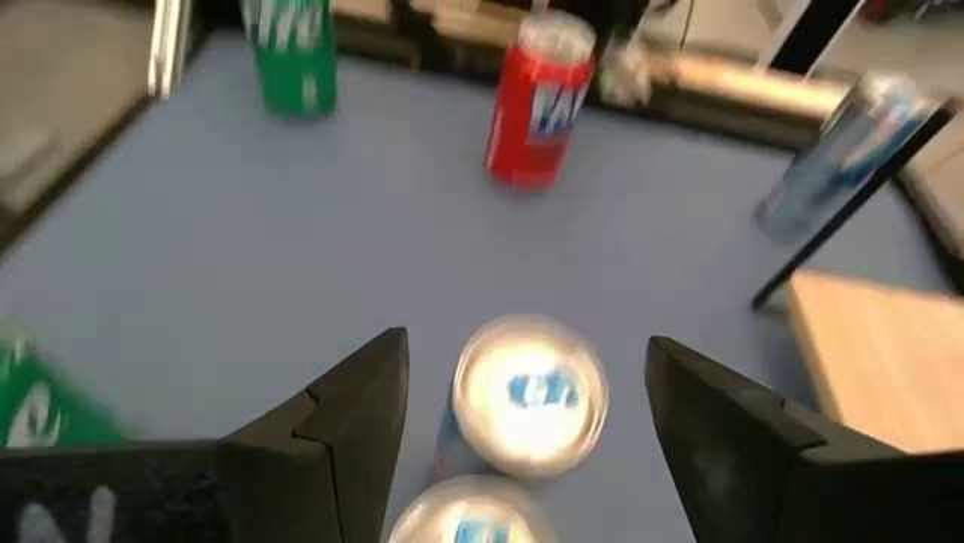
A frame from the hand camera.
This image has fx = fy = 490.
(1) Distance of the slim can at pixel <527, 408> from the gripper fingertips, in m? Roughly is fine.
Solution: 0.05 m
